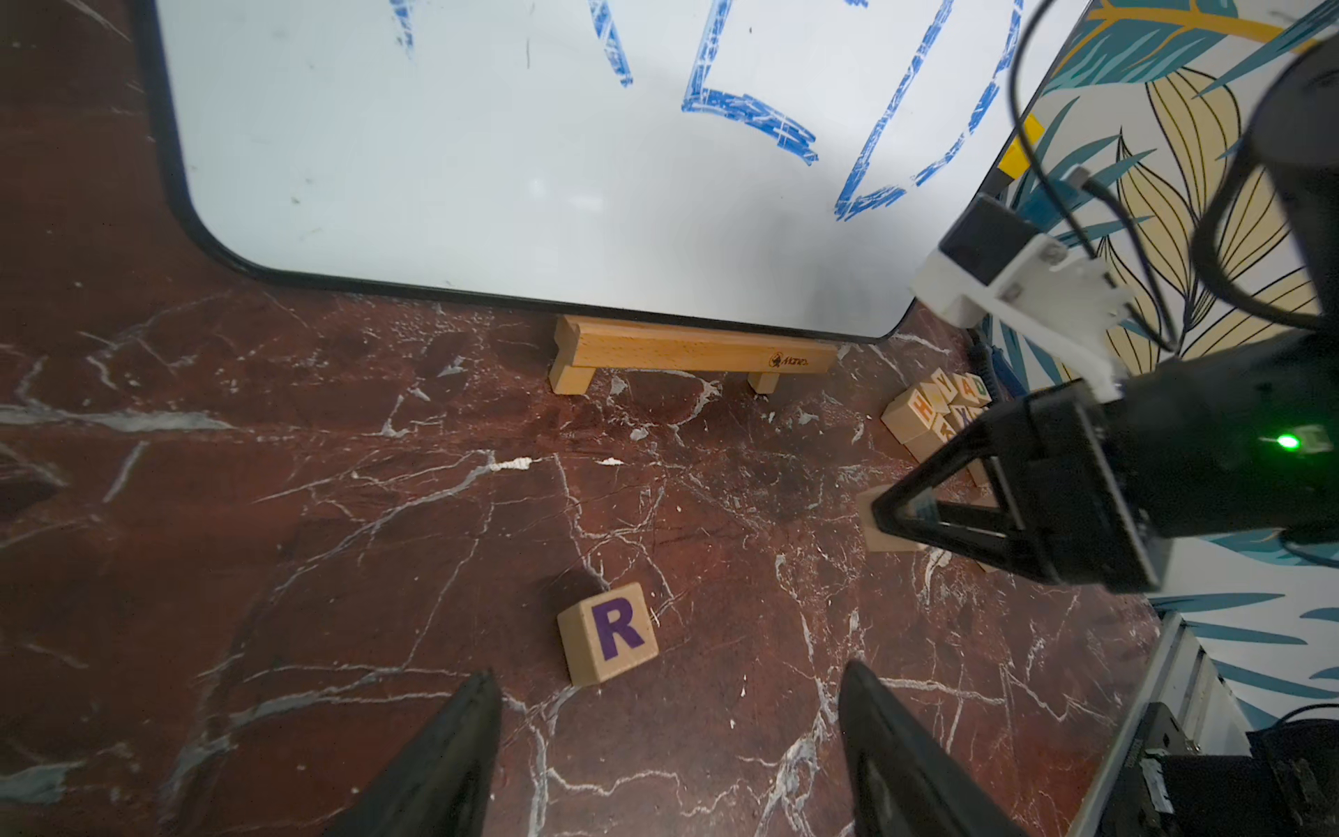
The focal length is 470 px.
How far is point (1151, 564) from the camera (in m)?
0.151
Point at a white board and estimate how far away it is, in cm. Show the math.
Position in the image: (722, 161)
Opposite edges: (183, 169), (989, 169)
Apparent span = 989 - 183 = 806 px
Actual span ~ 41.8 cm
Distance from the camera = focal length * actual span / apparent span = 470 * 41.8 / 806 = 24.4 cm
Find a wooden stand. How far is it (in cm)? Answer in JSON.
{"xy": [597, 344], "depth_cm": 22.1}
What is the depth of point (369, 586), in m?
0.181
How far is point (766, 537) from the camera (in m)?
0.296
